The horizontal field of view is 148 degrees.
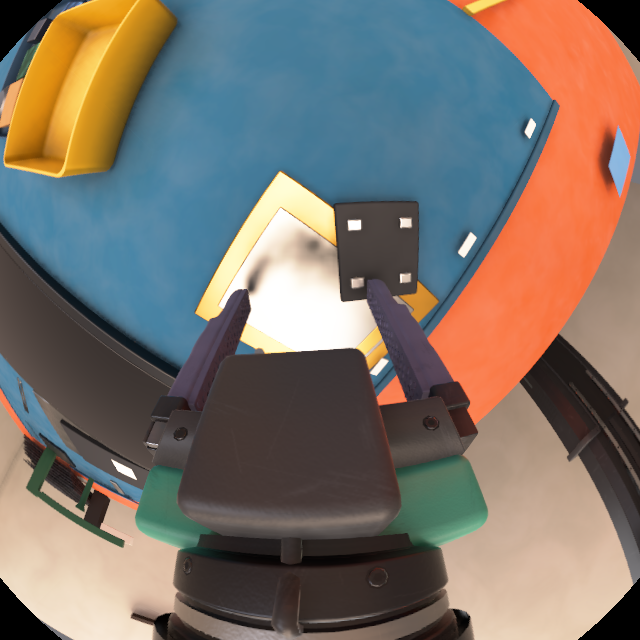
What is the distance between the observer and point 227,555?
0.025 m

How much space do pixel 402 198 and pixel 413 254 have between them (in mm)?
41

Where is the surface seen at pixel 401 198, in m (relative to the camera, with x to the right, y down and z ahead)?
(0.057, -0.084, 0.151)

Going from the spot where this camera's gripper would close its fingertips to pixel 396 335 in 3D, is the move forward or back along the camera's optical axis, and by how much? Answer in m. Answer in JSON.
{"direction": "back", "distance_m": 0.060}

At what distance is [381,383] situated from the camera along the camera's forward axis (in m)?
0.235

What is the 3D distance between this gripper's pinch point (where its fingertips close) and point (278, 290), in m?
0.025

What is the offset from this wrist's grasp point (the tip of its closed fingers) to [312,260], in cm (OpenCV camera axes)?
(0.3, -2.4, 0.0)

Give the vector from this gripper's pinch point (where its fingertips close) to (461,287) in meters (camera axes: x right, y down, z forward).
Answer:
(0.127, -0.010, 0.016)

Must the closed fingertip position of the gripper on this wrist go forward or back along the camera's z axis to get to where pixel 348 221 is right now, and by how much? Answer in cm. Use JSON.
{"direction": "back", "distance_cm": 2.0}

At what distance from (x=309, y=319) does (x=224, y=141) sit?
146mm

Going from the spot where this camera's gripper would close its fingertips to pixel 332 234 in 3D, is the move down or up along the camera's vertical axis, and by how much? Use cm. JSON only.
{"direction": "up", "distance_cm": 4.1}

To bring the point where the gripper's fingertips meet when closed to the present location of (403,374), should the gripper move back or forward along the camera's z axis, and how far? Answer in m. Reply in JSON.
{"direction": "back", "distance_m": 0.069}

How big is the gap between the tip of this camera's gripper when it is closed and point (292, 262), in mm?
25

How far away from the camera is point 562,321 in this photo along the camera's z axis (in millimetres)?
240

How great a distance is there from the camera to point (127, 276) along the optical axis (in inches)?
6.57

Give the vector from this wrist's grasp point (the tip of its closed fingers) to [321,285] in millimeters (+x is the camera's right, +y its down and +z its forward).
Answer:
(9, -8, 10)

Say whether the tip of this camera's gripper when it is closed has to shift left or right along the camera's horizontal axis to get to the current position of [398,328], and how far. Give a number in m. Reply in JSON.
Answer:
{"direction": "right", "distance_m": 0.045}

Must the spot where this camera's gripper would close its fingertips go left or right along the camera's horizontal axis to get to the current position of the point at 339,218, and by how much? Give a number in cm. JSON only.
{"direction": "right", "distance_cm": 2.1}

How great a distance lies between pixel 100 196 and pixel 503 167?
32.9 cm

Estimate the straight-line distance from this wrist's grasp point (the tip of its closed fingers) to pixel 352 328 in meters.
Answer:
0.052
